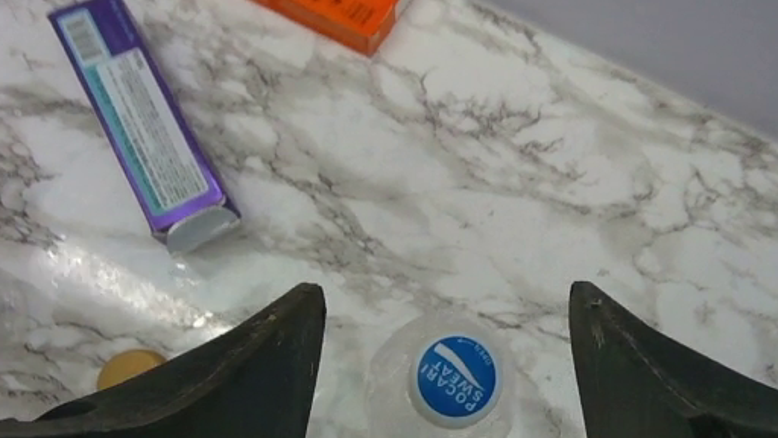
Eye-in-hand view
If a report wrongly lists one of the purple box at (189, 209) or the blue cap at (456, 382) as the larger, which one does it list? the blue cap
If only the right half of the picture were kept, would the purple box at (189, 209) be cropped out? yes
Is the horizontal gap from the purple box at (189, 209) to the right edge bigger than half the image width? yes
